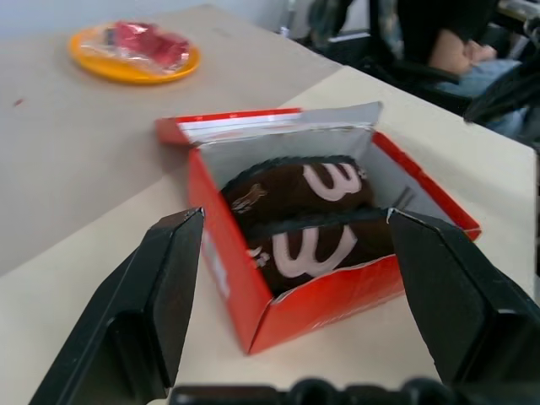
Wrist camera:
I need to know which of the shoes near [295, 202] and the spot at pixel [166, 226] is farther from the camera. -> the shoes near [295, 202]
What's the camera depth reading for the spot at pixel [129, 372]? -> 6.3 centimetres
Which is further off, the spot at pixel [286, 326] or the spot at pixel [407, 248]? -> the spot at pixel [286, 326]
